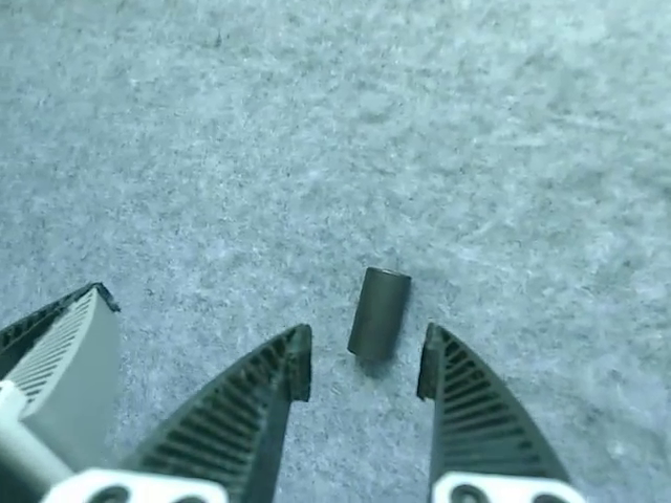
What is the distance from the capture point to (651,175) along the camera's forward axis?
0.518 feet

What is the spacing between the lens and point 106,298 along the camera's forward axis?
16.8 centimetres

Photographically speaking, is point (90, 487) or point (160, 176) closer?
point (90, 487)

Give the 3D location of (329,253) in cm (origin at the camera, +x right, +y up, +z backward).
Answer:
(-0.8, -0.1, -20.5)

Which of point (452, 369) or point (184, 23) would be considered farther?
point (184, 23)

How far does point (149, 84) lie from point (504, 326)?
0.752 ft

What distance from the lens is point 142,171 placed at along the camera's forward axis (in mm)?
261

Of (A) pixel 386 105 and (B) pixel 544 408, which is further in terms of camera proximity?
(A) pixel 386 105

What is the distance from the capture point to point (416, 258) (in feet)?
0.617

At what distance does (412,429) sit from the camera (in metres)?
0.180

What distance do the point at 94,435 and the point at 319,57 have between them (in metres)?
0.177

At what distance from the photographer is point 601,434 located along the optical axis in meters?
0.155

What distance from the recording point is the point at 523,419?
0.093 meters

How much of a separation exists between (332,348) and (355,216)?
5.7cm

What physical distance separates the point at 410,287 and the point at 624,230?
77mm

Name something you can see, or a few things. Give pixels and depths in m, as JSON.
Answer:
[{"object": "dark sleeve", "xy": [377, 312], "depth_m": 0.178}]

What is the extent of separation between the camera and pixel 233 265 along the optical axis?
0.741ft

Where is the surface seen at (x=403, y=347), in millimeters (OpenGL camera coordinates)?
(22, -38, -186)
